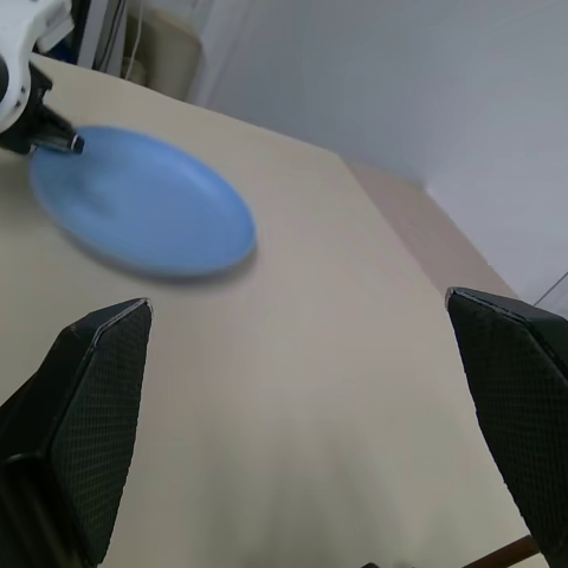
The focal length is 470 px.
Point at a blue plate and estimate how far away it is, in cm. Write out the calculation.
Position in the image: (146, 206)
Endpoints: (36, 150), (245, 255)
Apparent size = √((245 - 36)² + (255 - 150)²) = 234 px
True size ≈ 19.3 cm
Depth = focal length × true size / apparent size = 470 × 19.3 / 234 = 38.8 cm
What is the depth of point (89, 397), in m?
0.07
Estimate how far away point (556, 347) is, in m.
0.07
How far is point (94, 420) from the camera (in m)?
0.07
